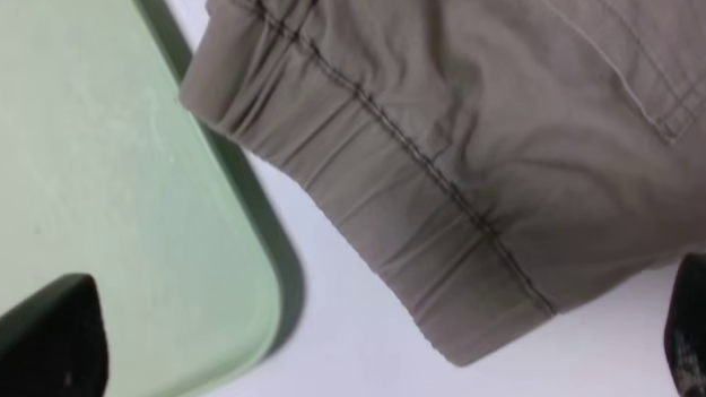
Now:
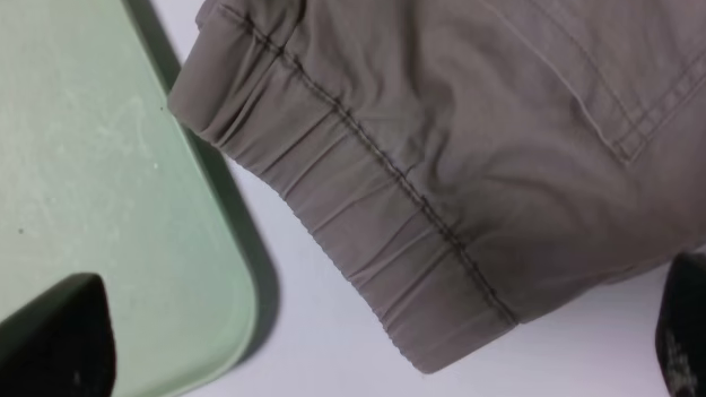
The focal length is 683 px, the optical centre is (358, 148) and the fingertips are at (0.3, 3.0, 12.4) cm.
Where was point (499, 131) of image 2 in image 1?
[533, 112]
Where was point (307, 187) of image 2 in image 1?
[330, 177]
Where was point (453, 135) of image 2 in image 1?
[482, 117]
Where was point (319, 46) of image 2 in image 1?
[336, 29]
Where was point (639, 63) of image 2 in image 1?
[685, 33]
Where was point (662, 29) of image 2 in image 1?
out of view
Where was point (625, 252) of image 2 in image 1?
[671, 236]
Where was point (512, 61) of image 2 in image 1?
[545, 35]
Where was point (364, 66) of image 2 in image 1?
[384, 48]
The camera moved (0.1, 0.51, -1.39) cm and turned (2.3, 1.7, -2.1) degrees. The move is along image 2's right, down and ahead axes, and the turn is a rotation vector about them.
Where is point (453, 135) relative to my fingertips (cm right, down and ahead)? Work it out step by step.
Same point in image 1: (482, 117)
Lens distortion: small
Corrected for the turn = (482, 117) rotated by (-2.3, -1.7, 2.1) degrees = (462, 149)
Shift in y = 149 - 135 = 14 px
Pixels from centre = 149 - 148 = 1 px
Depth = (focal length * move down - pixels from centre * move ahead) / shift = (683 * 0.51 - 1 * (-1.39)) / 14 = (348.33 - (-1.39)) / 14 = 349.72 / 14 = 25.0 cm
Right of the camera = (x - centre x) * depth / focal length = (453 - 358) * 25.0 / 683 = 3.5 cm
Down from the camera = (y - centre y) * depth / focal length = (135 - 148) * 25.0 / 683 = -0.5 cm
Offset = (right, down, depth) - fingertips = (3.5, -0.5, 25.0) - (0.3, 3.0, 12.4) = (3.2, -3.5, 12.6) cm
Would closing now pinch that exact spot? no
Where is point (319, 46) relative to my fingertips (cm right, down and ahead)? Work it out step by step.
Same point in image 1: (336, 29)
Lens distortion: small, but the point shifts too little to triangulate reliably
Estimated depth ~ 24.8 cm
Right of the camera = (x - centre x) * depth / focal length = (319 - 358) * 24.8 / 683 = -1.4 cm
Down from the camera = (y - centre y) * depth / focal length = (46 - 148) * 24.8 / 683 = -3.7 cm
Offset = (right, down, depth) - fingertips = (-1.4, -3.7, 24.8) - (0.3, 3.0, 12.4) = (-1.7, -6.7, 12.4) cm
Would closing now pinch that exact spot? no
